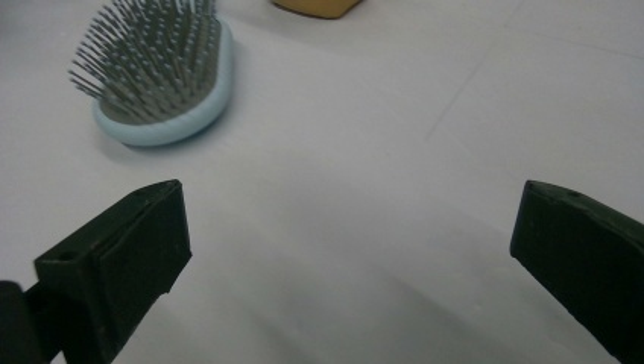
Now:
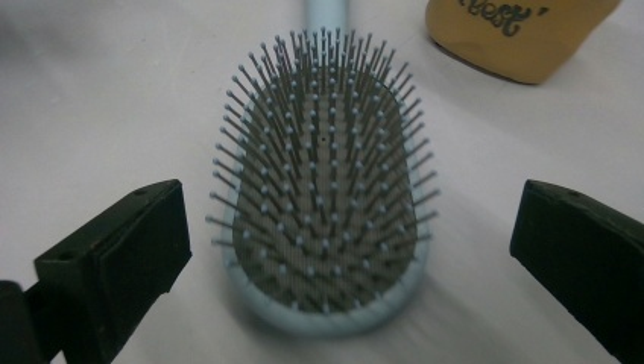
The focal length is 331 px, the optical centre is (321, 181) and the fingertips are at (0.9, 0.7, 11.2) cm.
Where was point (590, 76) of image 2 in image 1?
[376, 10]
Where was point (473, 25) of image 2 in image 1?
out of view
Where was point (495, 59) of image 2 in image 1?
[303, 2]
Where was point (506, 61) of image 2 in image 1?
[309, 2]
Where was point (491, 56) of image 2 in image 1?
[300, 1]
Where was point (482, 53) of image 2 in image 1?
[295, 0]
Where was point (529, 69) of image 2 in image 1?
[325, 5]
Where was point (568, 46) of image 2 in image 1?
out of view
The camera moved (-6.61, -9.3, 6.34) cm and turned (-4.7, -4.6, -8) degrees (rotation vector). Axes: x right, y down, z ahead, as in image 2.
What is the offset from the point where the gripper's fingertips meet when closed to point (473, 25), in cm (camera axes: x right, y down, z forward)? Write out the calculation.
Same point in image 1: out of view, so can't triangulate
Depth ~ 16.0 cm
Right of the camera ~ 7.4 cm
Down from the camera ~ -7.7 cm
From the fingertips = (right, down, depth) - fingertips = (7.4, -7.7, 16.0) - (0.9, 0.7, 11.2) = (6.5, -8.4, 4.8) cm
Between the fingers? no
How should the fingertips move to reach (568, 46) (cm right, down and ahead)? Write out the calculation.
Same point in image 1: out of view, so can't triangulate
Depth ~ 14.9 cm
Right of the camera = (x - centre x) * depth / focal length = (568 - 321) * 14.9 / 331 = 11.1 cm
Down from the camera = (y - centre y) * depth / focal length = (46 - 181) * 14.9 / 331 = -6.1 cm
From the fingertips = (right, down, depth) - fingertips = (11.1, -6.1, 14.9) - (0.9, 0.7, 11.2) = (10.2, -6.8, 3.7) cm
Between the fingers? no
